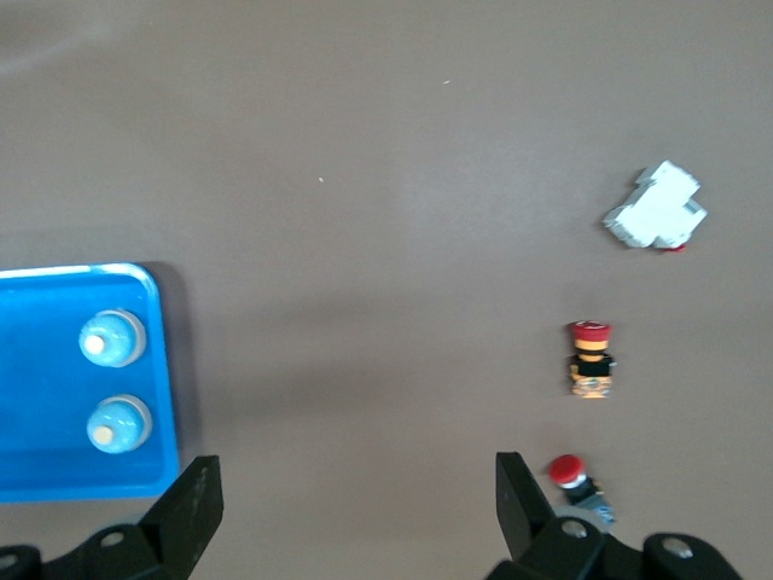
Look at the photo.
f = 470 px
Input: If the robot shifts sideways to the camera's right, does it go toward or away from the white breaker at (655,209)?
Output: toward
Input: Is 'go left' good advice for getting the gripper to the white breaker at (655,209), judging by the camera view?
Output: no
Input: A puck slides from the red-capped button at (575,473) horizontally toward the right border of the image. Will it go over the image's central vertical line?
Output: no
